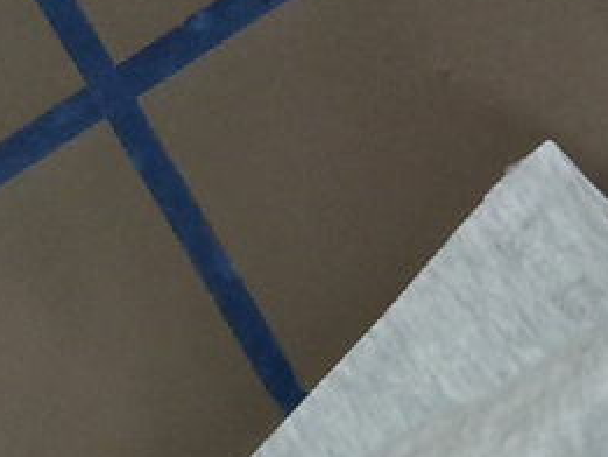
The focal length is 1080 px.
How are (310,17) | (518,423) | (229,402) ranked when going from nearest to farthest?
(518,423)
(310,17)
(229,402)

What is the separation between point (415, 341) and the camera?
0.847 ft

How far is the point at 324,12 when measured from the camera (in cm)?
26.8

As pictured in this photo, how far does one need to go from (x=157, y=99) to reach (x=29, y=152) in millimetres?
40

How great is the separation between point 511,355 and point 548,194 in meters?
0.039

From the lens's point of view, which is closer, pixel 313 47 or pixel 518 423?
pixel 518 423

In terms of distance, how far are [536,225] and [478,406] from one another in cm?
4.6

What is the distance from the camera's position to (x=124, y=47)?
280 millimetres

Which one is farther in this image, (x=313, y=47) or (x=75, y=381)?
(x=75, y=381)

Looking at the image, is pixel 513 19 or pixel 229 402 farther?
pixel 229 402

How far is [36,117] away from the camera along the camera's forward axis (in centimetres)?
29.0

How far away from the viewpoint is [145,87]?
0.926 ft

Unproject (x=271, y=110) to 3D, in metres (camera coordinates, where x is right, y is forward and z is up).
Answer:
(-0.008, 0.276, 0.030)

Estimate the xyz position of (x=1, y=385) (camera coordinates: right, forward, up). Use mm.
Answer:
(-85, 307, -44)

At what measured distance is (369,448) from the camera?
0.264 m

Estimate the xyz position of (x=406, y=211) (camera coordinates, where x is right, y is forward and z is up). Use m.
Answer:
(0.026, 0.273, 0.004)

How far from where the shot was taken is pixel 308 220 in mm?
279

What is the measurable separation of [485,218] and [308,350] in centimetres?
6.5

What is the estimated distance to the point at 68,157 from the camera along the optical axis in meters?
0.290

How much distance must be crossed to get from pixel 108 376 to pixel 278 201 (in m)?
0.070

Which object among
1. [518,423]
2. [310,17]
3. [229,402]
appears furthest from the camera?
[229,402]

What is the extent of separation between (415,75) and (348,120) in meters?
0.020

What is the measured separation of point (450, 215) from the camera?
27.0cm
